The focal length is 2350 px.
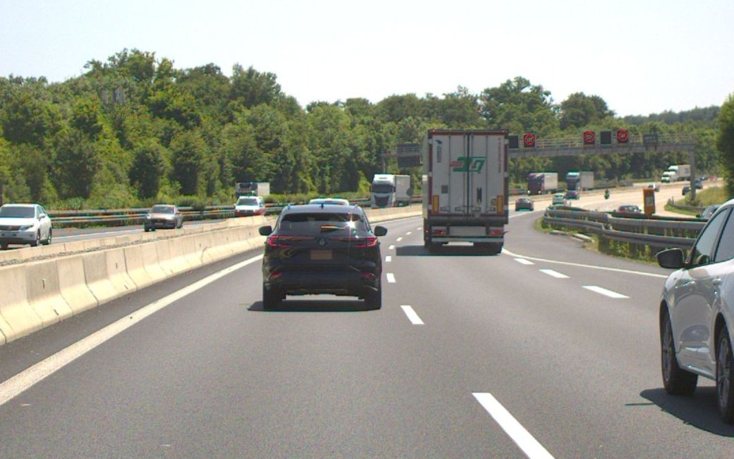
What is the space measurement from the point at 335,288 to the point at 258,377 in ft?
42.9

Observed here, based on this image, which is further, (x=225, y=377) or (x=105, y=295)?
(x=105, y=295)

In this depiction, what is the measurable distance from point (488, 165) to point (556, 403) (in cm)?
5623

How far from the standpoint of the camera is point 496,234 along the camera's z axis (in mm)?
74800

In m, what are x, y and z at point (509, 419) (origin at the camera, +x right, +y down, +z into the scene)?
(1.03, 1.36, 17.02)

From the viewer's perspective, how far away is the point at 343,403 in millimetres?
18416

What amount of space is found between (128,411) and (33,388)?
7.85 feet

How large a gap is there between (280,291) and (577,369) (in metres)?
12.3

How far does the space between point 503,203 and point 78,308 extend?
44.4 m

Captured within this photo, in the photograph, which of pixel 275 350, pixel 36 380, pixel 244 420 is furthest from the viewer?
pixel 275 350

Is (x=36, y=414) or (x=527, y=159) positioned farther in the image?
(x=527, y=159)

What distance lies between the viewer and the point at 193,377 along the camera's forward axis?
20.8 meters

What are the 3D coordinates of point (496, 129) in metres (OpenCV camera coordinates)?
(4.11, -3.14, 74.55)

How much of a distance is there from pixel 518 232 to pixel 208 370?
5323 centimetres

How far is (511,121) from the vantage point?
244 ft

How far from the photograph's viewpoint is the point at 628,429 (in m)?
16.5

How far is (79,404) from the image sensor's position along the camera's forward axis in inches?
713

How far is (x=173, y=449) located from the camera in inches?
588

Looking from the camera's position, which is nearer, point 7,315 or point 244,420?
point 244,420

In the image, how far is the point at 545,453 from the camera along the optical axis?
14704mm

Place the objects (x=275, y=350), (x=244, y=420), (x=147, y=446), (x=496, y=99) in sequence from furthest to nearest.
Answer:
(x=496, y=99), (x=275, y=350), (x=244, y=420), (x=147, y=446)

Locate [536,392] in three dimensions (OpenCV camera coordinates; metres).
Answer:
(1.39, 1.34, 19.41)

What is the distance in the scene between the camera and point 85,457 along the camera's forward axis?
14.1 meters
